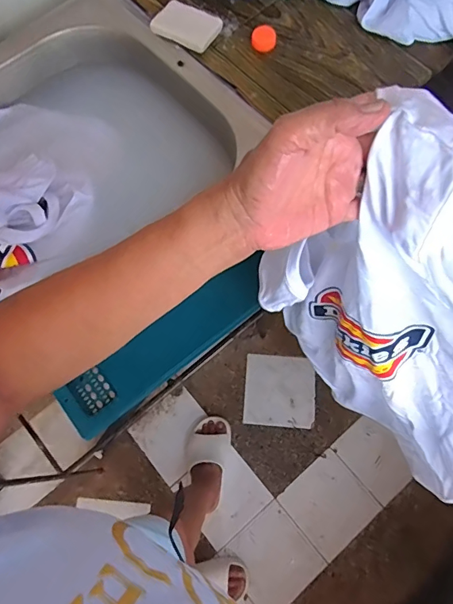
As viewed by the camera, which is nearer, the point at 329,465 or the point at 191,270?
the point at 191,270

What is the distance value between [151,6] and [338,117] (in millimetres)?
499

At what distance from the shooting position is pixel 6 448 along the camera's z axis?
3.996ft

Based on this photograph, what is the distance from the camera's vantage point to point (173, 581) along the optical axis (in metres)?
0.240

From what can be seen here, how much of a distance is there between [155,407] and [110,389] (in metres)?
0.273

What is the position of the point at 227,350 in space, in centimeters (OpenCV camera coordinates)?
(0.4, 14.1, 129.5)

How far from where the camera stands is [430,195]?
0.916 feet

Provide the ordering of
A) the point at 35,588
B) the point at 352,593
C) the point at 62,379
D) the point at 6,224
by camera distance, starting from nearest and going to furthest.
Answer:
the point at 35,588 < the point at 62,379 < the point at 6,224 < the point at 352,593

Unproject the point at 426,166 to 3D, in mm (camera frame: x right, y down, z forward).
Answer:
(126, -85, 278)

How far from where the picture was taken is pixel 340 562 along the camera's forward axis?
1108mm

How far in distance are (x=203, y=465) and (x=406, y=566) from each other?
560 millimetres

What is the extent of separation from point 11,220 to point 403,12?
560mm

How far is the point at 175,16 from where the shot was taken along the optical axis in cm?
58.1

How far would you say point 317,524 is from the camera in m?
1.137

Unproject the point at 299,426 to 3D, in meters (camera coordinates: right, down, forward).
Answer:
(0.199, 0.341, 1.212)

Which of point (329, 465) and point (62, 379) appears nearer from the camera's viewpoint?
point (62, 379)

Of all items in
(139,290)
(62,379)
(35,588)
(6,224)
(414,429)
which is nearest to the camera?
(35,588)

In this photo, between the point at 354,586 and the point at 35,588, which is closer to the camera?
the point at 35,588

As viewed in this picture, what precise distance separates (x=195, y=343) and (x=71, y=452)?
0.551 metres

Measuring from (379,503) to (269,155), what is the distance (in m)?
1.131

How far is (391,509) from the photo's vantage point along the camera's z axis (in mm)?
1140

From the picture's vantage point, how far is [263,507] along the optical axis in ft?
3.780

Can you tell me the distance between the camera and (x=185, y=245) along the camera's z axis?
0.962ft
